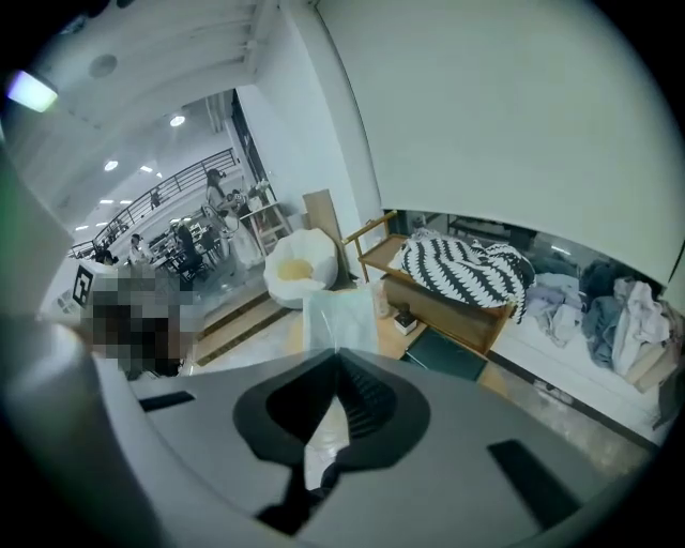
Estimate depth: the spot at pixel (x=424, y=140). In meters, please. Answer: Roughly 0.668 m.
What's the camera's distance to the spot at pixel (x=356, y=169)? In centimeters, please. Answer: Roughly 102.3 cm.
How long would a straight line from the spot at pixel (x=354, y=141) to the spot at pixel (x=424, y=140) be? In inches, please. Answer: Roughly 18.9 in.
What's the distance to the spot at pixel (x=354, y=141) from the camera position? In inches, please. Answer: Roughly 36.9 in.
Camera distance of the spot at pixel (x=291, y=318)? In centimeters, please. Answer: Roughly 166.4 cm.
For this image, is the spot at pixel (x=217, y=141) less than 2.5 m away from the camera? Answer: No.
